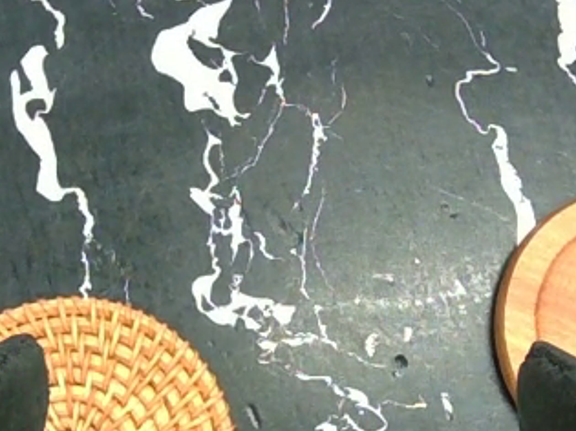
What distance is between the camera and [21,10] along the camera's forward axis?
26.0 centimetres

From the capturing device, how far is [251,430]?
22.6 cm

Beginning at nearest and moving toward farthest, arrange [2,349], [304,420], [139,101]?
1. [2,349]
2. [304,420]
3. [139,101]

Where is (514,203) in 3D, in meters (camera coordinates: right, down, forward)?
(0.071, -0.003, 0.248)

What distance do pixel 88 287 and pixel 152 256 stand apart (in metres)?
0.021

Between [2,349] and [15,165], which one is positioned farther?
[15,165]

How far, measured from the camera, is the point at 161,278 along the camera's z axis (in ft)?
0.778

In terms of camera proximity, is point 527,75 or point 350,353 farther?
point 527,75

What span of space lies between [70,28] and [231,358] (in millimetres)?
119

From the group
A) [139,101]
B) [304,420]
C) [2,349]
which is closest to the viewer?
[2,349]

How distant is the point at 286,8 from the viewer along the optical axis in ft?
0.866

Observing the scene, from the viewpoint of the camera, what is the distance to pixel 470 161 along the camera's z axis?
25.2 cm

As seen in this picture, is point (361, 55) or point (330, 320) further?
point (361, 55)

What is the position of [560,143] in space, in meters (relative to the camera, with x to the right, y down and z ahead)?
(0.088, -0.023, 0.255)

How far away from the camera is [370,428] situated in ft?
0.746

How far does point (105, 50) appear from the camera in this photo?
10.12 inches

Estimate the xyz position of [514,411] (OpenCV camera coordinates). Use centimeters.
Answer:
(6.7, 5.8, 23.0)

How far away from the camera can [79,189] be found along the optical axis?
9.60 inches

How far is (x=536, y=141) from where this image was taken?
0.254 m

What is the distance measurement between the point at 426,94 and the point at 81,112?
110 millimetres

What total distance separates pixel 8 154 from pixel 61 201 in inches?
0.90
